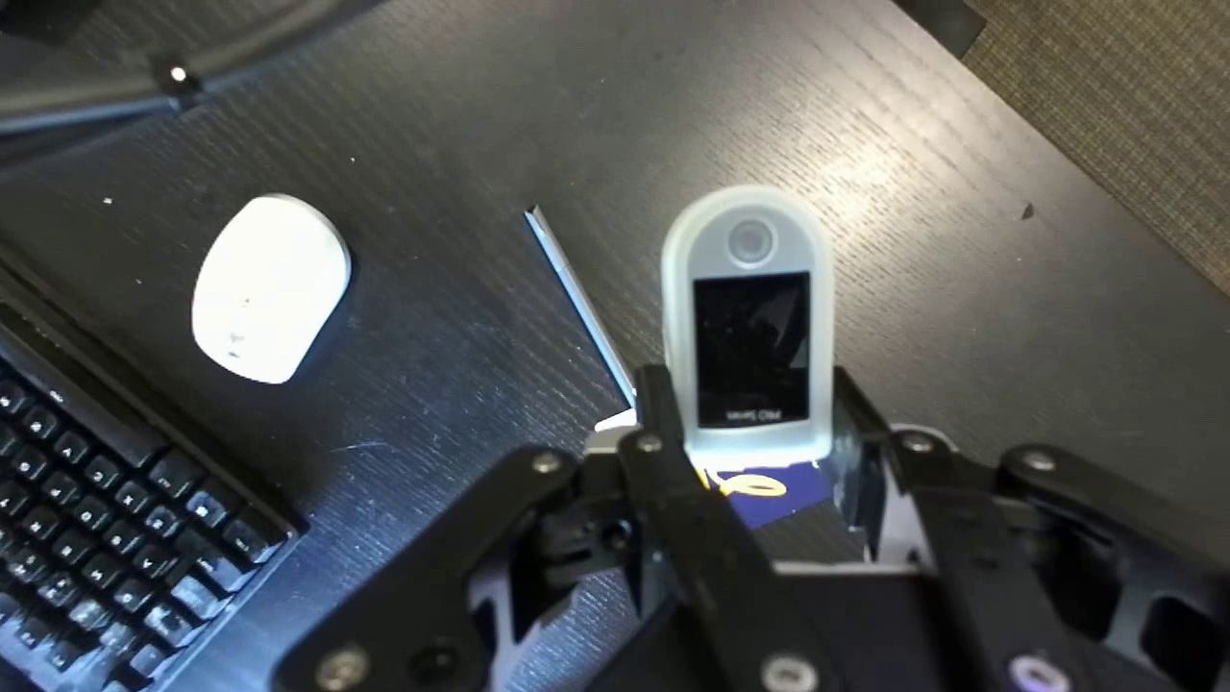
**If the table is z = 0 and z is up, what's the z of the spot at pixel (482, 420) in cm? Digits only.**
0

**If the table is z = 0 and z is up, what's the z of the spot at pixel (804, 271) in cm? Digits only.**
23

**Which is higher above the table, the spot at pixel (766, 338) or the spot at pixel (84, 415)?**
spot at pixel (766, 338)

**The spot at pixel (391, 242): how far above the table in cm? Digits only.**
0

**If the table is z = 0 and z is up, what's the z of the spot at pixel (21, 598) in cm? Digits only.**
4

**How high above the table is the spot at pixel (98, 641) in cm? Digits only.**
4

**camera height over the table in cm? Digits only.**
39

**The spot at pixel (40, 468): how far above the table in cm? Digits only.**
4

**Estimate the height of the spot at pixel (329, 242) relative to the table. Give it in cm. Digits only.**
2

